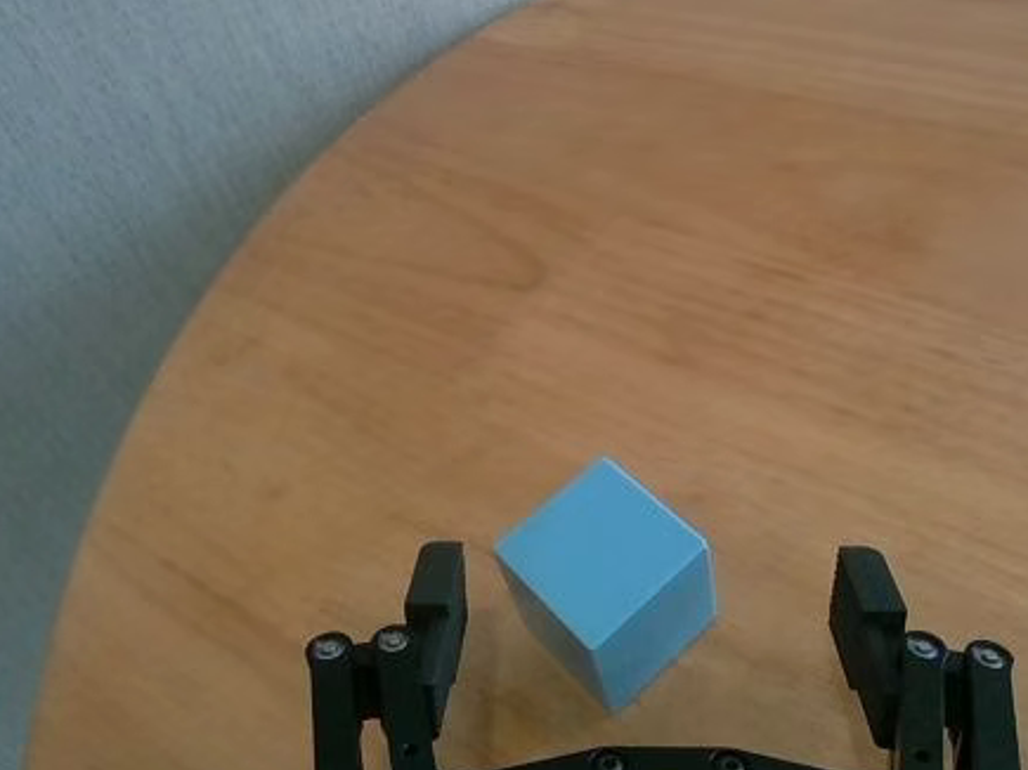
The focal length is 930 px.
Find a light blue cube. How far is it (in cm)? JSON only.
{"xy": [610, 575], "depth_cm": 17.0}
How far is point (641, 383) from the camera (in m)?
0.24
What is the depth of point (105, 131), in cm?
33.4
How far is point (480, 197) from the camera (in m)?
0.30
